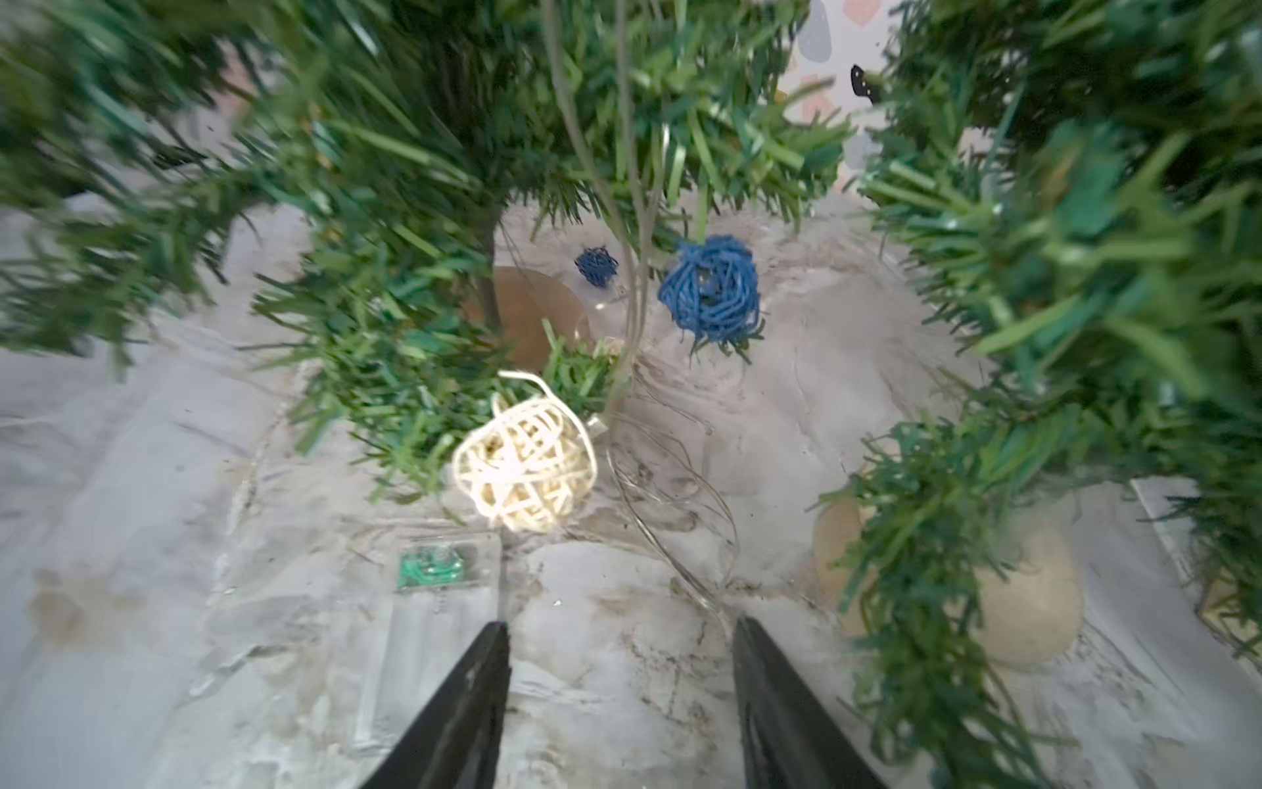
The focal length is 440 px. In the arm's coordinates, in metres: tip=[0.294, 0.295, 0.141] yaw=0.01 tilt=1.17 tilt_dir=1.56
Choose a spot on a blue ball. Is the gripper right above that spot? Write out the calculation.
Blue ball: at (710, 291)
Spot straight below the gripper: (605, 718)
Offset right in the image ~ 0.023 m
Offset up in the image ~ 0.081 m
Image right, in the arm's axes = (cos(yaw), sin(yaw)) = (cos(0.01), sin(0.01)) = (1.000, 0.010)
Image up, in the arm's axes = (-sin(yaw), cos(yaw)) = (-0.010, 1.000)
Move = offset right * image right + offset up * image up = 0.023 * (1.000, 0.010) + 0.081 * (-0.010, 1.000) = (0.022, 0.081) m
New position = tip + move = (0.294, 0.295) + (0.022, 0.081) = (0.316, 0.376) m
Length of the move = sqrt(0.022**2 + 0.081**2) = 0.084 m
Lined up (within 0.02 m)? 0.084 >= 0.02, so no
